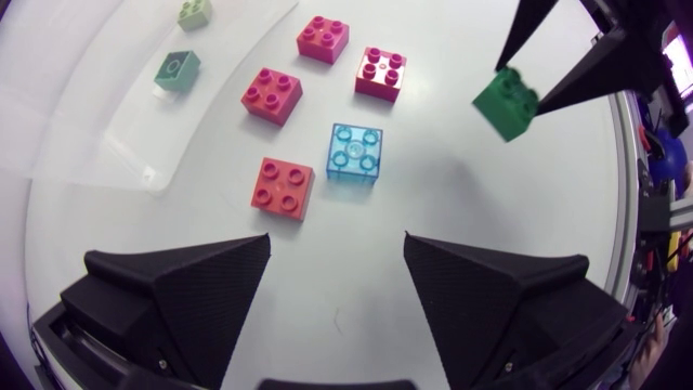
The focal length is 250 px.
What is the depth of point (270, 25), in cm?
19.5
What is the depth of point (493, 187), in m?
0.16
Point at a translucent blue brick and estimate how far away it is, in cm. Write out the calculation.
Pixel: (357, 141)
Opposite edges: (329, 150), (379, 157)
Apparent span = √((379 − 329)² + (157 − 150)²) = 50 px
True span ≈ 3.0 cm
Distance from the camera = focal length × true span ÷ apparent span = 250 × 3.0 ÷ 50 = 15.0 cm
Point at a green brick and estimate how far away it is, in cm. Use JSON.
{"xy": [506, 103], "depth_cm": 10.0}
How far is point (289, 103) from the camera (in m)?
0.16
